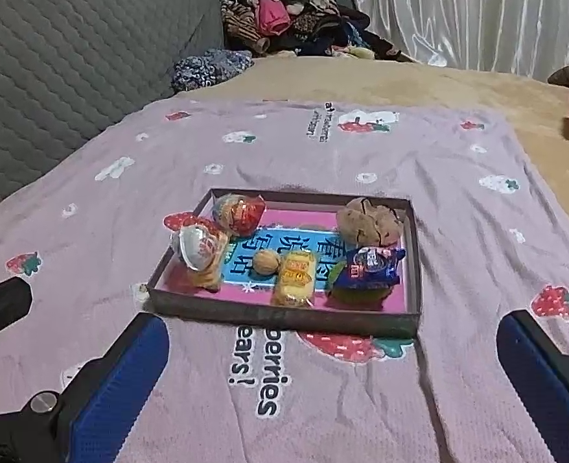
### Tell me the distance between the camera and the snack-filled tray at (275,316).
Around 41.6 centimeters

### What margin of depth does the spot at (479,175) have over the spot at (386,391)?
Around 31.9 centimeters

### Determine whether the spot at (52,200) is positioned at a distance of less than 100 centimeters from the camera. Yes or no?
Yes

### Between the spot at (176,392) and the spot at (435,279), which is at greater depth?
The spot at (435,279)

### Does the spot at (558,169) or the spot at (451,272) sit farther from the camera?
The spot at (558,169)

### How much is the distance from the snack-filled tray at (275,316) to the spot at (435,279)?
Around 19.7 centimeters

